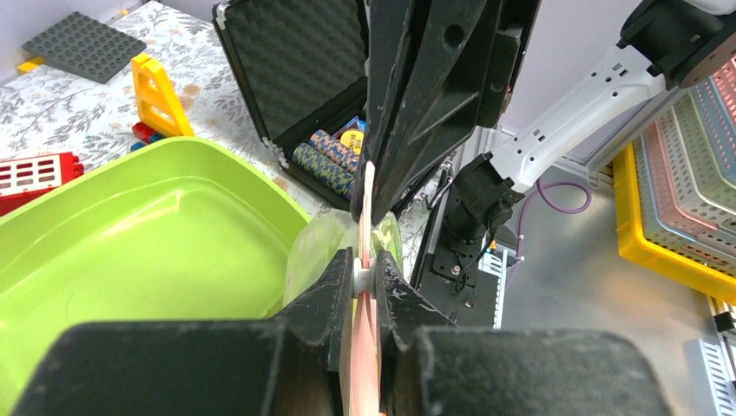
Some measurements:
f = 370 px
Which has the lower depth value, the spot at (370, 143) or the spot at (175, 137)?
The spot at (370, 143).
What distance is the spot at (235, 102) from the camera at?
67.4cm.
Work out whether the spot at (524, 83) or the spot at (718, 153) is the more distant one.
The spot at (524, 83).
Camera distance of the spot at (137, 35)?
71.9cm.
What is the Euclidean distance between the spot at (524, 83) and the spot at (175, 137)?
62.9cm.
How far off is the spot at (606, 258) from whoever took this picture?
65.0cm.
